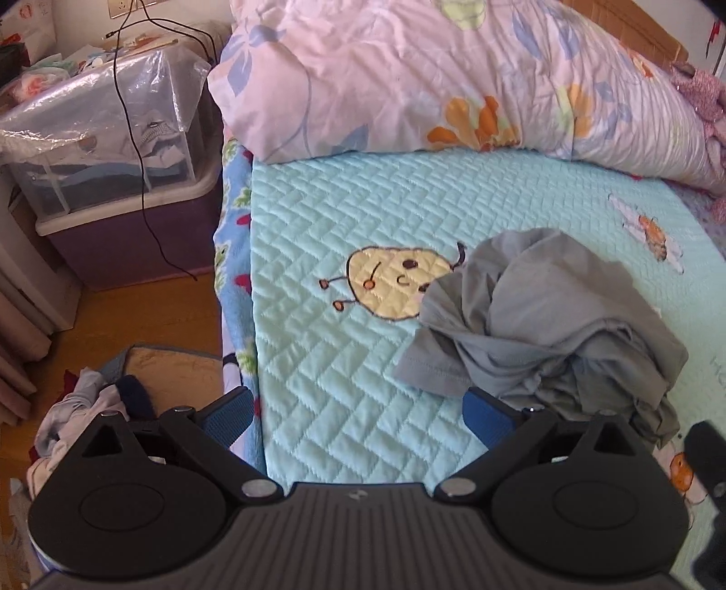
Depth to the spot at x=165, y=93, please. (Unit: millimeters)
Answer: Looks like 427 mm.
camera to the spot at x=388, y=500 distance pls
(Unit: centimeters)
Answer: That's 5.8 cm.
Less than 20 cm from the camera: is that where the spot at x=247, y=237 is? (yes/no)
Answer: no
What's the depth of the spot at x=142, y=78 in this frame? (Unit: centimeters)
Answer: Around 38.7 cm.
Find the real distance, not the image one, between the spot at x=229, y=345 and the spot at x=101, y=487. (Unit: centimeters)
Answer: Roughly 19.1 cm in a straight line.
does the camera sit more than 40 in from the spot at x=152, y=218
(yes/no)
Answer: no
